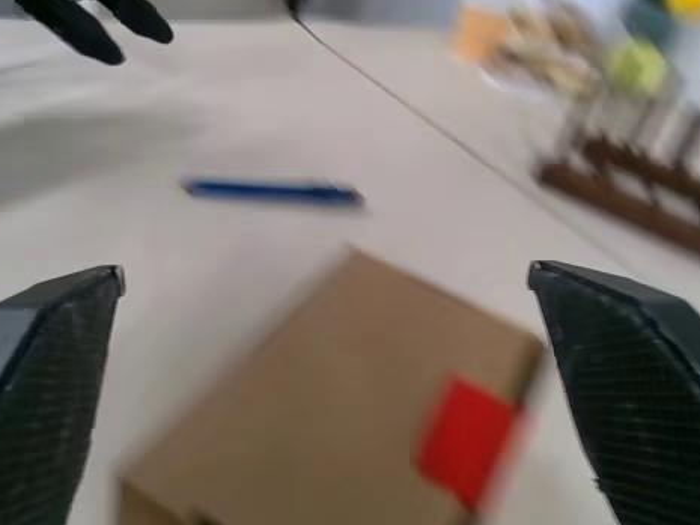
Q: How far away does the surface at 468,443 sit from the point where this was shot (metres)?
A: 0.19 m or so.
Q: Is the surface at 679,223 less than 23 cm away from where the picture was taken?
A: no
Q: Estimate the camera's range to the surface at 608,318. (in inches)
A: Somewhere near 3 in.
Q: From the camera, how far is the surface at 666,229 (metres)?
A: Somewhere near 0.46 m.
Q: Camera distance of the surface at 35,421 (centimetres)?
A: The surface at 35,421 sits about 7 cm away.
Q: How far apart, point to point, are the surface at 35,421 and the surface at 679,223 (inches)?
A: Looks like 19 in.
